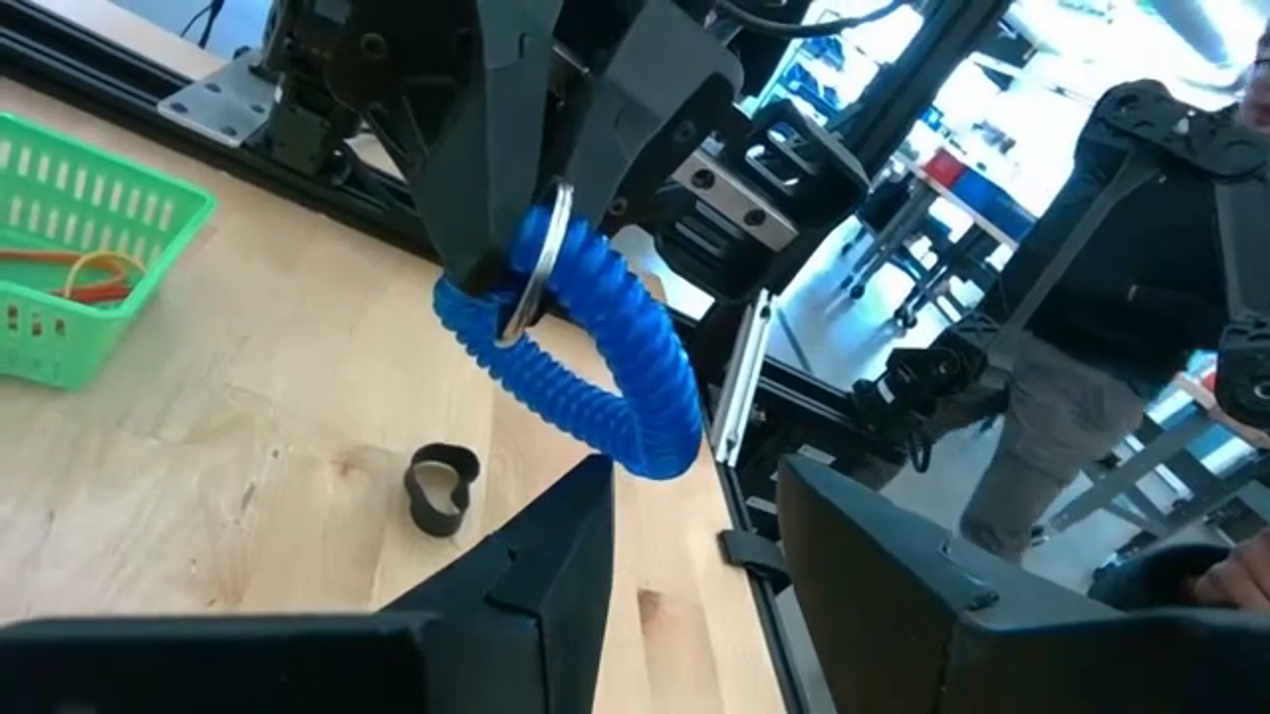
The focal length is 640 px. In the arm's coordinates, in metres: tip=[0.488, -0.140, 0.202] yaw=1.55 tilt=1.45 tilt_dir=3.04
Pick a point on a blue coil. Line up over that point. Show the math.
Blue coil: pixel (641, 427)
Where the gripper would land: below the picture
Gap right in the picture ≈ -0.016 m
Gap up in the picture ≈ -0.007 m (measured parallel to the ground, though from here the point appears above the landing spot)
Picture right, in the arm's axes = (cos(yaw), sin(yaw)) = (cos(1.55), sin(1.55)) = (0.021, 1.000)
Picture up, in the arm's axes = (-sin(yaw), cos(yaw)) = (-1.000, 0.021)
Move = gap right × picture right + gap up × picture up = -0.016 × (0.021, 1.000) + (-0.007) × (-1.000, 0.021) = (0.007, -0.016) m
New position = tip + move = (0.488, -0.140) + (0.007, -0.016) = (0.495, -0.156) m
Distance to move = √(0.007² + (-0.016)²) = 0.017 m
Lined up before the move (within 0.02 m)? 0.017 < 0.02, so yes
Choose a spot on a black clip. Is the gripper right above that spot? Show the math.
Black clip: pixel (439, 524)
Where the gripper would land: below the picture
Gap right in the picture ≈ -0.014 m
Gap up in the picture ≈ 0.149 m
Picture right, in the arm's axes = (cos(yaw), sin(yaw)) = (cos(1.55), sin(1.55)) = (0.021, 1.000)
Picture up, in the arm's axes = (-sin(yaw), cos(yaw)) = (-1.000, 0.021)
Move = gap right × picture right + gap up × picture up = -0.014 × (0.021, 1.000) + 0.149 × (-1.000, 0.021) = (-0.149, -0.011) m
New position = tip + move = (0.488, -0.140) + (-0.149, -0.011) = (0.339, -0.151) m
Distance to move = √((-0.149)² + (-0.011)²) = 0.149 m
Lined up (within 0.02 m)? 0.149 ≥ 0.02, so no
